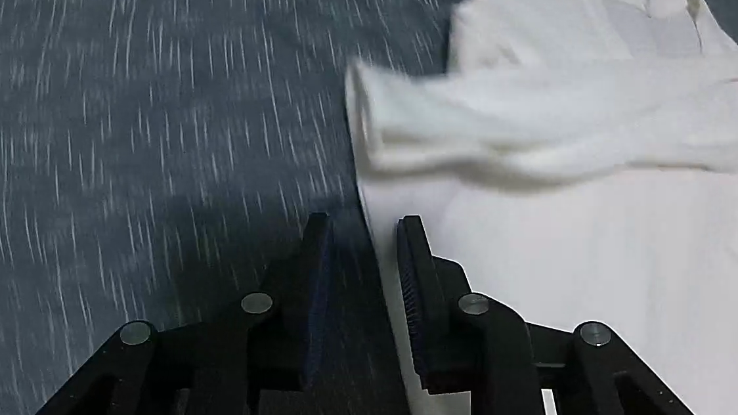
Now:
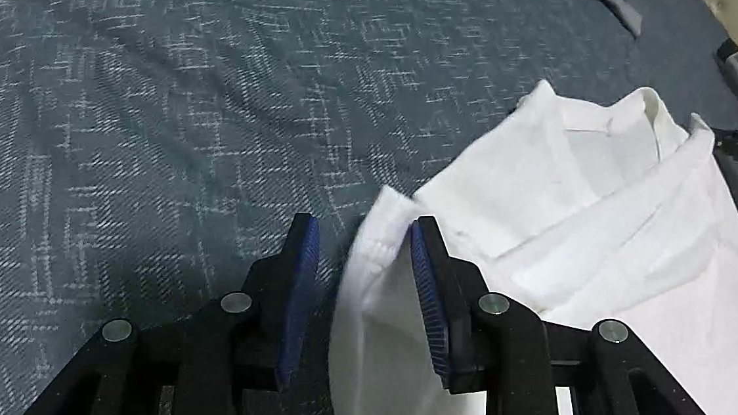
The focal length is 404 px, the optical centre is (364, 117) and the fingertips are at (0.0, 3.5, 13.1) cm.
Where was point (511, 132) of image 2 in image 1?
out of view
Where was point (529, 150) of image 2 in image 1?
out of view
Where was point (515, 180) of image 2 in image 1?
[551, 21]
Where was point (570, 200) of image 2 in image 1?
[605, 50]
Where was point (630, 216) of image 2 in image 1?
[666, 84]
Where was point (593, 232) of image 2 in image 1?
[624, 82]
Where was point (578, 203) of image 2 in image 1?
[612, 55]
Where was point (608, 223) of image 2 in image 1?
[641, 80]
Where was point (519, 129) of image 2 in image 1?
out of view
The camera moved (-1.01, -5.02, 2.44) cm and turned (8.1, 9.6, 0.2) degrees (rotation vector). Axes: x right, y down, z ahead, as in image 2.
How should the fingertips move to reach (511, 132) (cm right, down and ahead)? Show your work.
In image 1: out of view, so can't triangulate
Estimated depth ≈ 17.7 cm
Right of the camera ≈ 6.8 cm
Down from the camera ≈ 0.7 cm
Offset = (right, down, depth) − fingertips = (6.8, 0.7, 17.7) − (0.0, 3.5, 13.1) = (6.8, -2.8, 4.6) cm
If I closed now, would that point be between the fingertips? no
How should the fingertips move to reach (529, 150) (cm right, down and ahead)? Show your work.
In image 1: out of view, so can't triangulate
Estimated depth ≈ 17.7 cm
Right of the camera ≈ 7.7 cm
Down from the camera ≈ 1.5 cm
Offset = (right, down, depth) − fingertips = (7.7, 1.5, 17.7) − (0.0, 3.5, 13.1) = (7.7, -2.0, 4.6) cm
If I closed now, would that point be between the fingertips? no
